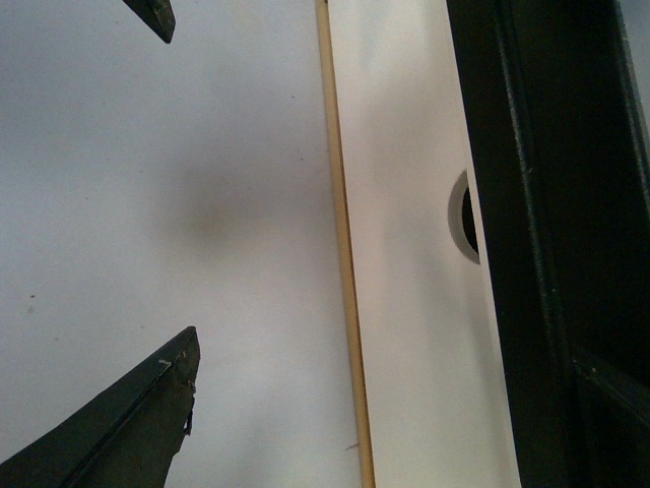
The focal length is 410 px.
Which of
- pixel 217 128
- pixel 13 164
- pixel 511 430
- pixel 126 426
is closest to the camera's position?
pixel 126 426

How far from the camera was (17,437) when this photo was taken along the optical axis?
167 millimetres

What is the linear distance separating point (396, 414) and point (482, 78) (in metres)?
0.158

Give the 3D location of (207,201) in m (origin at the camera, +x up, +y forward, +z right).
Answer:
(0.025, 0.215, -0.063)

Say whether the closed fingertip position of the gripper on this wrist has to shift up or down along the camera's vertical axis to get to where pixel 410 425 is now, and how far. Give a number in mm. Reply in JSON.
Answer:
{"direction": "down", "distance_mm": 59}

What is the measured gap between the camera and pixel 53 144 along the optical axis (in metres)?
0.187

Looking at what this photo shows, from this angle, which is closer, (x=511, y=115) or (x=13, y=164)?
(x=511, y=115)

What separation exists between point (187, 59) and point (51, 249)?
12.1cm

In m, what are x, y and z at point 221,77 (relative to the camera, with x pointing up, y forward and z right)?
(0.097, 0.228, -0.059)

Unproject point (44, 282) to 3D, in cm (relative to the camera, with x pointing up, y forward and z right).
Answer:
(-1.5, 17.8, -12.5)

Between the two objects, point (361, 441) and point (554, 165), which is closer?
point (554, 165)

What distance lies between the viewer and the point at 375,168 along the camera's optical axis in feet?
0.675

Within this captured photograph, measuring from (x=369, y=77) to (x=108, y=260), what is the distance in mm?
157

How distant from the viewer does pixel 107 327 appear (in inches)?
7.34

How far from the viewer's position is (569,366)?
0.087 metres

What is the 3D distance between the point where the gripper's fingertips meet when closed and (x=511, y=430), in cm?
4.2

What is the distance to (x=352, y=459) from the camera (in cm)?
23.0

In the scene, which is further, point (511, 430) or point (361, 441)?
point (361, 441)

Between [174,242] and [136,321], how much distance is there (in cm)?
4.2

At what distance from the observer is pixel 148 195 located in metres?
0.203

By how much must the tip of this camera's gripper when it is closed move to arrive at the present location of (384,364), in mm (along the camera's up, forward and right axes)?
(-36, 104, 22)

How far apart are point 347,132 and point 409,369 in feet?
0.435

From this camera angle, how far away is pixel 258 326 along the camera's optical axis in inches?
8.55

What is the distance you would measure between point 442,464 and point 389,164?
0.134m

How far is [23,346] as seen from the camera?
17.2 centimetres

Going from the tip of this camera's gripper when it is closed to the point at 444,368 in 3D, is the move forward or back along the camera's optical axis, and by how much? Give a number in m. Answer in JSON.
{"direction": "forward", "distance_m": 0.063}

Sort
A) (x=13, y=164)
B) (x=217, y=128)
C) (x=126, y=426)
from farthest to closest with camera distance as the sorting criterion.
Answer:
(x=217, y=128) → (x=13, y=164) → (x=126, y=426)
